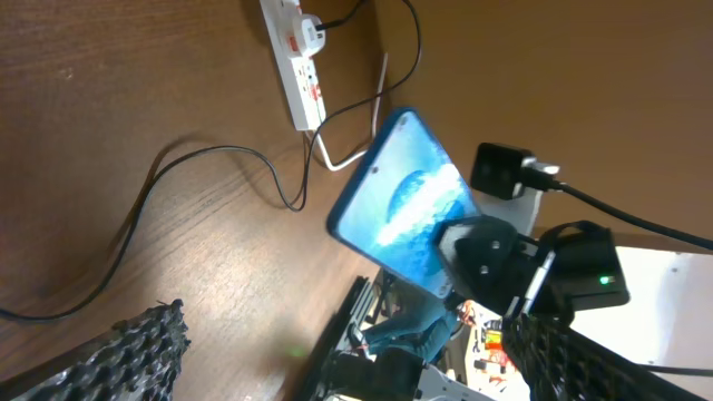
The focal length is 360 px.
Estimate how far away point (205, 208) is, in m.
0.391
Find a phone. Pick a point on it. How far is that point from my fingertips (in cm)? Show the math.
Where the fingertips would meet: at (353, 329), depth: about 9.5 cm
Phone: at (407, 191), depth: about 19.7 cm
Forward = object depth - fingertip depth = 19.7 - 9.5 = 10.2 cm
Right of the fingertips: about 2.8 cm
Down from the fingertips: about -3.9 cm
Total distance = sqrt(forward^2 + right^2 + down^2) = sqrt(10.2^2 + 2.8^2 + (-3.9)^2) = 11.3 cm
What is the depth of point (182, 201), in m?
0.363
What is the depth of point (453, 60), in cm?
77.3
